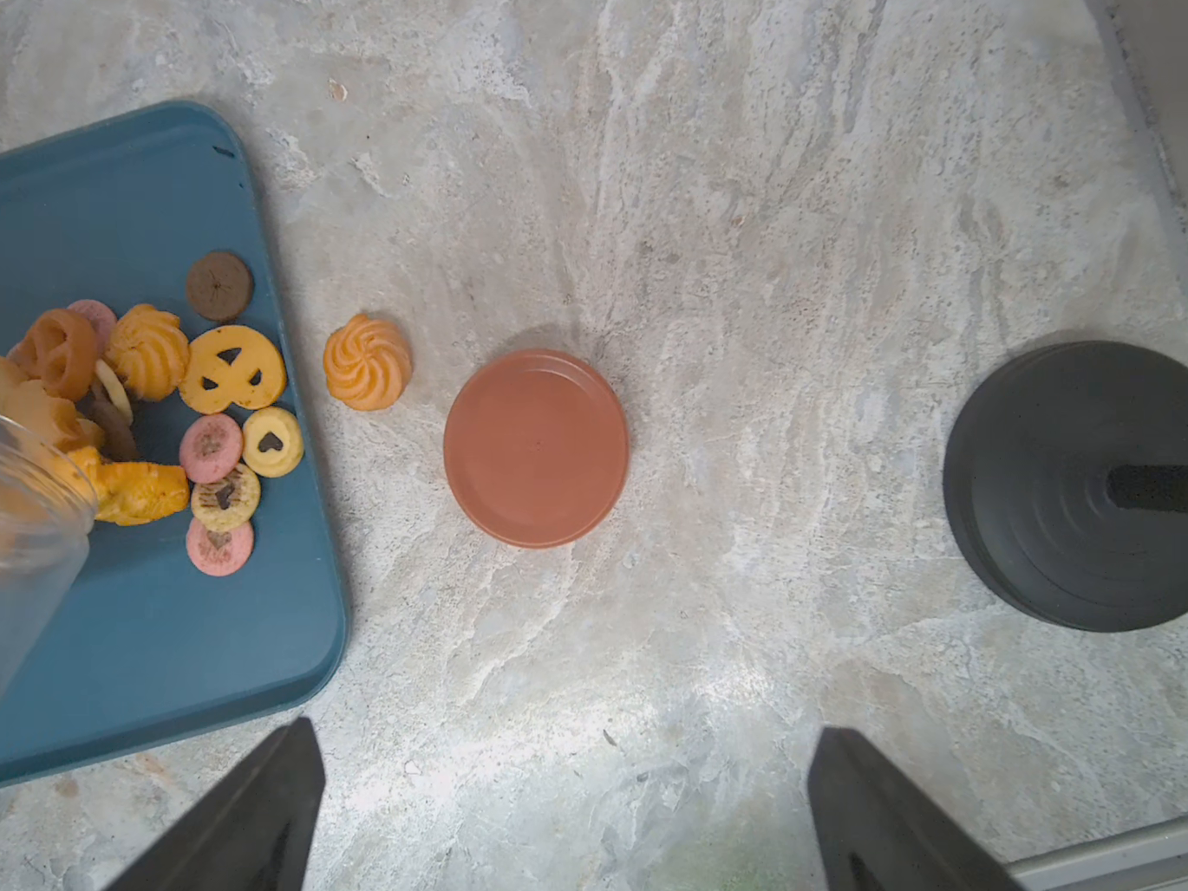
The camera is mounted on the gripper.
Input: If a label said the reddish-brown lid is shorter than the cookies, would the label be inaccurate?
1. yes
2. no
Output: 1.
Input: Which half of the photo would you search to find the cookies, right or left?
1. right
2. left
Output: 2.
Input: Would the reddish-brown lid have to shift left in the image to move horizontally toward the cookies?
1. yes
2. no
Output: 1.
